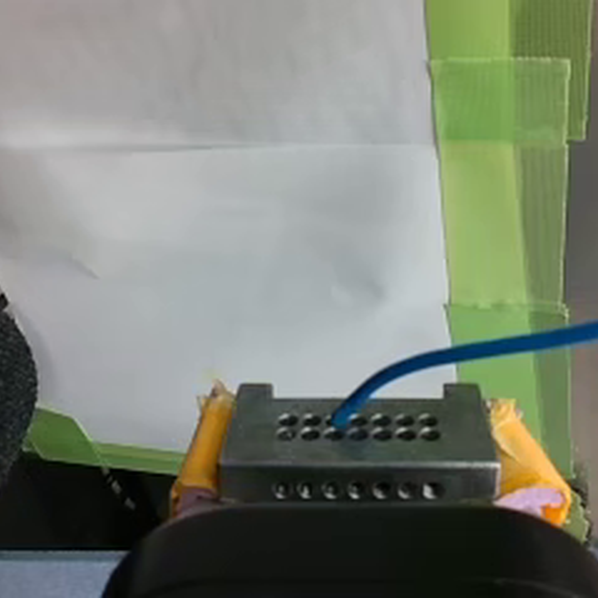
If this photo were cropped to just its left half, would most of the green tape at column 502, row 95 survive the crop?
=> no
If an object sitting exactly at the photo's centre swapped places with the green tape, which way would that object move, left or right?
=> right
